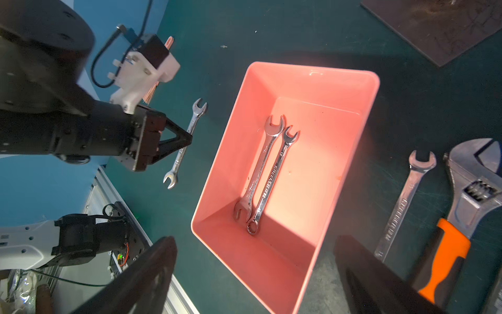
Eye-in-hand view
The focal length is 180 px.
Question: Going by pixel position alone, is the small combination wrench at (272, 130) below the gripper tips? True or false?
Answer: False.

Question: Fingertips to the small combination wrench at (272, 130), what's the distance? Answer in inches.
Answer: About 8.6 inches.

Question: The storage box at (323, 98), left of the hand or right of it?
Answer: Right.

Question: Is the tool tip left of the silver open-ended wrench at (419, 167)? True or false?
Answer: True.

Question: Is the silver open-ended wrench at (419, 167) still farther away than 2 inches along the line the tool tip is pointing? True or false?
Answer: True.

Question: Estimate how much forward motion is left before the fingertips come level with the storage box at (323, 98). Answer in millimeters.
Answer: About 191 millimeters.

